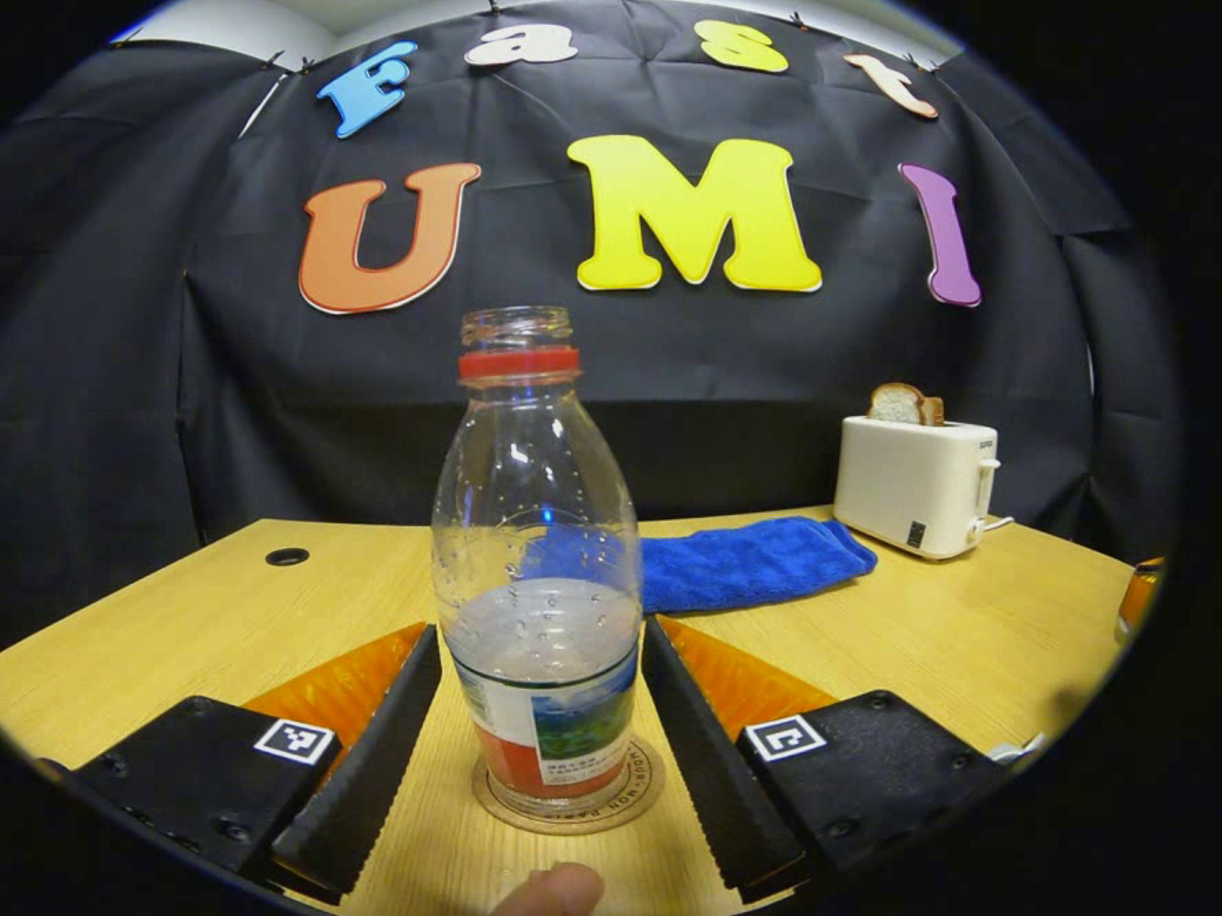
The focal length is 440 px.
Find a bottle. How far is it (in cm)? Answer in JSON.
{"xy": [535, 568], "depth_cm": 9.8}
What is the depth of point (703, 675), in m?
0.107
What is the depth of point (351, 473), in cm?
56.3
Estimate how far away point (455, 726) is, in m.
0.187
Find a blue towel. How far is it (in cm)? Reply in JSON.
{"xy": [774, 561], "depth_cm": 33.8}
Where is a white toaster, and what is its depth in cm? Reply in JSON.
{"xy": [915, 467], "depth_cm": 33.8}
